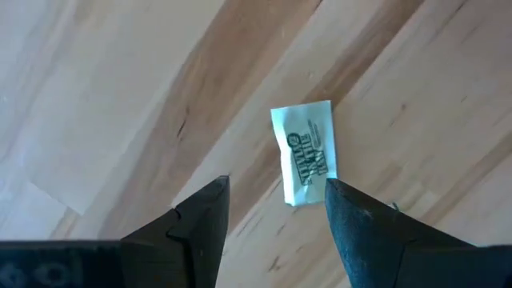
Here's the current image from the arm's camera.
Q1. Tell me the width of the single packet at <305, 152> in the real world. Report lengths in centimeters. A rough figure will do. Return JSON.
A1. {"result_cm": 3}

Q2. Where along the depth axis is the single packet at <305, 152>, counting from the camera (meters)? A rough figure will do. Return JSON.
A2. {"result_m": 0.16}

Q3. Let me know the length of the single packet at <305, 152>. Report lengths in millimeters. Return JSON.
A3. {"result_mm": 63}

